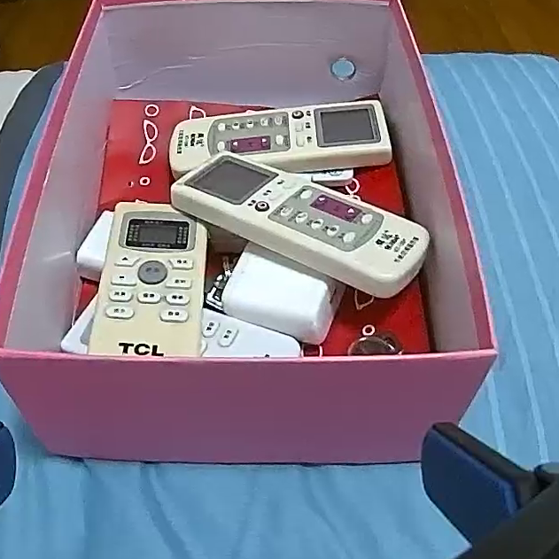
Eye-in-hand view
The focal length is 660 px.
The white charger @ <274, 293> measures 3.8cm across.
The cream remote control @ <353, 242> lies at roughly 33.7cm from the camera.
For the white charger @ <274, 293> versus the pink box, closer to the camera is the white charger.
